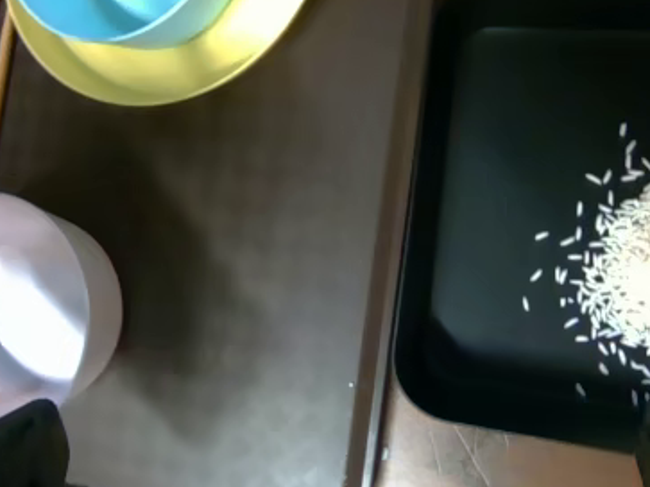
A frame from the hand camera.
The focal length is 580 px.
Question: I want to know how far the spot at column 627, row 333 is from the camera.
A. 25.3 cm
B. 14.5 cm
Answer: A

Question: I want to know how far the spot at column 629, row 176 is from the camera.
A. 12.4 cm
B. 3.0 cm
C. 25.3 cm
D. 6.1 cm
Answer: C

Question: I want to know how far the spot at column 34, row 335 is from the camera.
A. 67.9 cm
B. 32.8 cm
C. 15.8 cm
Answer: B

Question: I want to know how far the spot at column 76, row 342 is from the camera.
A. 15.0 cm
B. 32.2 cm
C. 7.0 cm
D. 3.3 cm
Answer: B

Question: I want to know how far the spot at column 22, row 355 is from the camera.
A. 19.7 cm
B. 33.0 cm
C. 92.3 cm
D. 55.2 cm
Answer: B

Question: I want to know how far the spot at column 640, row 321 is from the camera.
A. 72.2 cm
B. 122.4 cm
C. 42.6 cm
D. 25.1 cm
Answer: D

